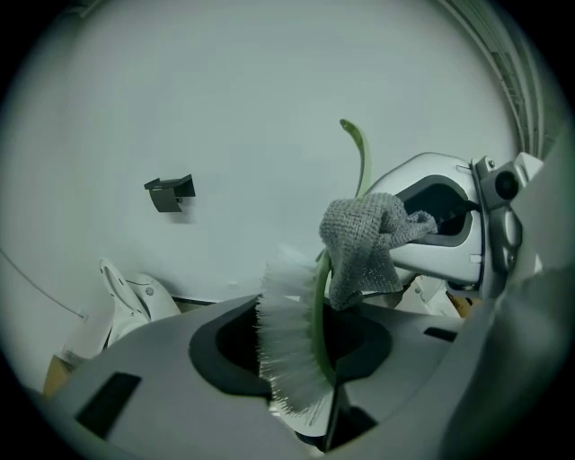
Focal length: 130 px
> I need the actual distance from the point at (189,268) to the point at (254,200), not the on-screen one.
~67.3cm.
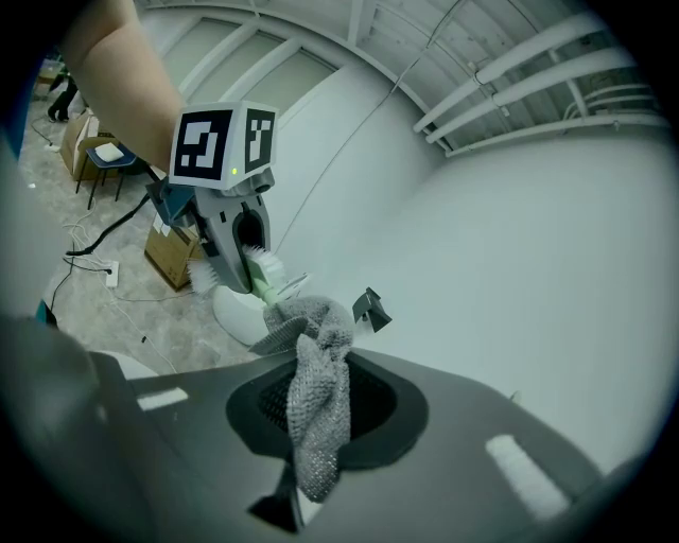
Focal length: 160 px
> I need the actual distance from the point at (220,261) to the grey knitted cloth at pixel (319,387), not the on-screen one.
~14.4cm.
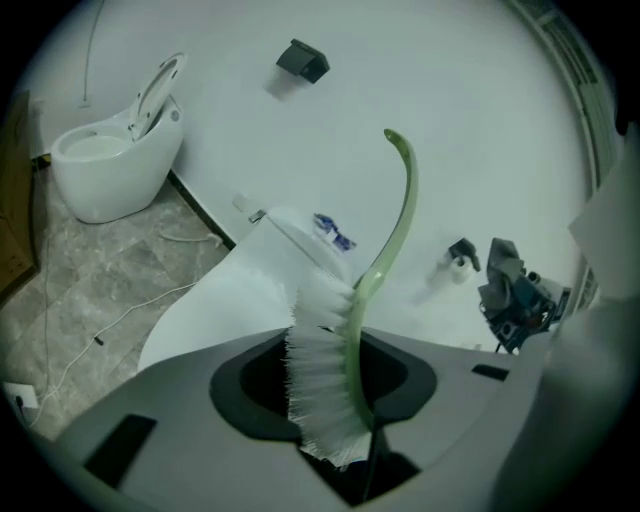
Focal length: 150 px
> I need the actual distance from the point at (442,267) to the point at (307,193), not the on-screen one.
~80.5cm.
